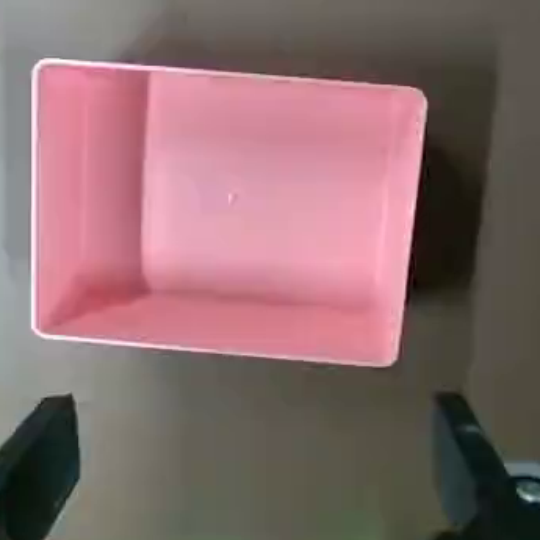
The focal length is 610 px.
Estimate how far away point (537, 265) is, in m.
0.61
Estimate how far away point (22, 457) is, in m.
0.11
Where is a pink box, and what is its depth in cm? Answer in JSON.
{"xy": [227, 208], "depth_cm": 60.4}
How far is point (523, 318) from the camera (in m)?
0.62
